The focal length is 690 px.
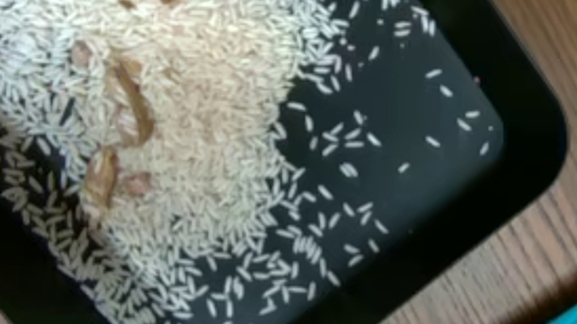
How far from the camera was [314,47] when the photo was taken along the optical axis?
264 mm

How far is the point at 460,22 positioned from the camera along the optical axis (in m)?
0.251

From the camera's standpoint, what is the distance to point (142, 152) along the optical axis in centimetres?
26.5

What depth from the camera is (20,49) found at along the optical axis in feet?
0.860

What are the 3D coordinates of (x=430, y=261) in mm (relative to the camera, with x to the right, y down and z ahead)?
(53, 37, 247)

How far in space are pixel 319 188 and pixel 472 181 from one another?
6.1 cm

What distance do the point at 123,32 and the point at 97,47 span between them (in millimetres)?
10

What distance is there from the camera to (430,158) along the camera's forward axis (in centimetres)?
26.7

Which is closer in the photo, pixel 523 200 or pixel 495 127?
pixel 523 200

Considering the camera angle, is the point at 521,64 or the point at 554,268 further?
the point at 554,268

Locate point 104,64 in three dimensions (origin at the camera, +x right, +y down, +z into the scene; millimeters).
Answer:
(-64, -35, 263)

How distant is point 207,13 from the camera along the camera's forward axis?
10.31 inches

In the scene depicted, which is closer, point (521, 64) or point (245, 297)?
point (521, 64)

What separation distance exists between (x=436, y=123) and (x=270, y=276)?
0.088 m

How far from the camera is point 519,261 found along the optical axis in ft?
0.891

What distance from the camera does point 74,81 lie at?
0.863 feet

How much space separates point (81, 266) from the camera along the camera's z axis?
0.266 metres

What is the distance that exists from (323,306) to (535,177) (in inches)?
3.74

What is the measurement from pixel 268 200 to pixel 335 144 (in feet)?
0.110

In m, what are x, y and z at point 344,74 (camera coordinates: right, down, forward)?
(0.022, -0.033, 0.264)

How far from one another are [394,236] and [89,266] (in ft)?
0.370
